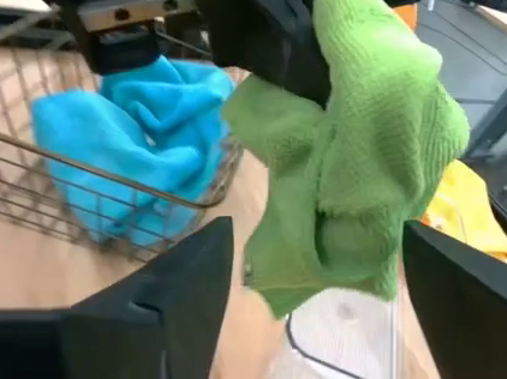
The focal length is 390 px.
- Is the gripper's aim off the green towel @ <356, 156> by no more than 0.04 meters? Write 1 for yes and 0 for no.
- 1
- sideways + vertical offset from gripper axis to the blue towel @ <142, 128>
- 0.167 meters left, 0.056 meters down.
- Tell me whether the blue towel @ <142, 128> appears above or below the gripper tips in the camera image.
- Above.
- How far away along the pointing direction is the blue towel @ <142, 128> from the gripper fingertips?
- 0.316 meters.
